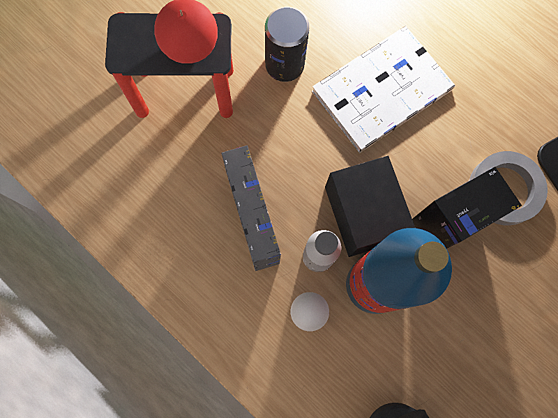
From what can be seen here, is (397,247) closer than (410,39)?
Yes

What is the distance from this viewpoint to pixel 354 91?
90.2 cm

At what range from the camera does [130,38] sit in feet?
2.51

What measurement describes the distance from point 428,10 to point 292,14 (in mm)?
285

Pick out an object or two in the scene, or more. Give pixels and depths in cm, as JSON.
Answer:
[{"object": "bottle", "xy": [400, 272], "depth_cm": 58.7}, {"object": "ball", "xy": [310, 311], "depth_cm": 78.3}, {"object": "box", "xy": [251, 208], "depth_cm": 76.6}, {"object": "can", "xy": [286, 43], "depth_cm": 80.5}]

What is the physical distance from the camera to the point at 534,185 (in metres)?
0.87

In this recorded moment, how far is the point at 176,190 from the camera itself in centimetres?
87.8

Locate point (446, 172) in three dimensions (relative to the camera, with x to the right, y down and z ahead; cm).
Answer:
(27.1, -5.9, 89.3)

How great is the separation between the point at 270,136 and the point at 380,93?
0.633 feet

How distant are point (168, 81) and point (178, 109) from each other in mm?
54

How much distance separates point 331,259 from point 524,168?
1.186 feet

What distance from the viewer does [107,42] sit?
76.4 cm

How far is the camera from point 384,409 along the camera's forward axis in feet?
2.56

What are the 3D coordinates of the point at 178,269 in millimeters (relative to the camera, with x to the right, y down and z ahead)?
(-154, 94, 849)

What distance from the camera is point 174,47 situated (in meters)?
0.70

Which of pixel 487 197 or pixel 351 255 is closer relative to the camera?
pixel 487 197

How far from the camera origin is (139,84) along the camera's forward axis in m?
0.92

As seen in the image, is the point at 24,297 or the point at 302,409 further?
the point at 24,297
